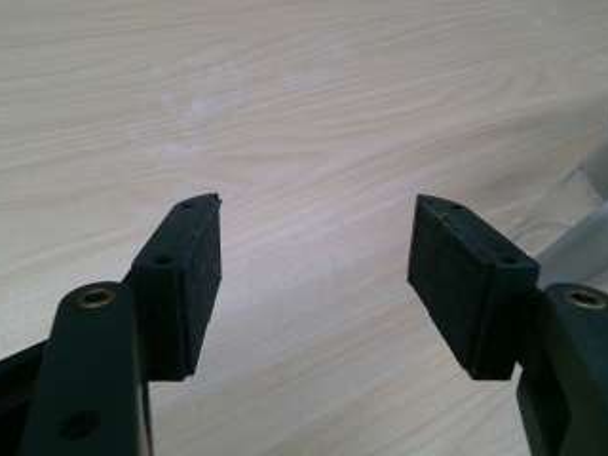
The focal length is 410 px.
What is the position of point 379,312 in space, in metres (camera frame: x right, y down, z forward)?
(0.037, 0.042, 0.204)

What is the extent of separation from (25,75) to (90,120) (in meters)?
0.060

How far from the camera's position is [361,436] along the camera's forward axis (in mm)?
170

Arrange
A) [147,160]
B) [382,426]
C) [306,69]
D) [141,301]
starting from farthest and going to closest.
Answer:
[306,69], [147,160], [382,426], [141,301]

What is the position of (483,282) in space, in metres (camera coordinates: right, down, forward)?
(0.035, 0.011, 0.081)

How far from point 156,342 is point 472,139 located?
0.914 ft

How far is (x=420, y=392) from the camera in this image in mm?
185

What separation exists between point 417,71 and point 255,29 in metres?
0.135

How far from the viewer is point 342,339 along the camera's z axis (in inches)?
7.57

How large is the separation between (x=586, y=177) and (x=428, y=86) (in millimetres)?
172

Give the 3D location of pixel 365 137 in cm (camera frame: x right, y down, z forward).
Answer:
(4.1, -6.1, 27.7)

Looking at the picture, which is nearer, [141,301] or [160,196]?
[141,301]

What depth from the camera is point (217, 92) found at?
277mm

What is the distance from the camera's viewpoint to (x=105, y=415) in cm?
4.9

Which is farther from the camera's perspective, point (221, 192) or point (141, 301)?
point (221, 192)

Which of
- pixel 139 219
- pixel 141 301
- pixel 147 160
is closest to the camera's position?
pixel 141 301

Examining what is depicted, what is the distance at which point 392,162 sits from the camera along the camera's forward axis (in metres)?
0.268

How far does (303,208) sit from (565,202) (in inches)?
5.06

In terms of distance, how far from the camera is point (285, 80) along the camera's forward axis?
29.8cm

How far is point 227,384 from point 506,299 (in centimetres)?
12.6

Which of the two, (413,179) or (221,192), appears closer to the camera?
(221,192)

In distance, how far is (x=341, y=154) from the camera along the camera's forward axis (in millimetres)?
263

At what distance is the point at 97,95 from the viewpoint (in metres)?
0.253
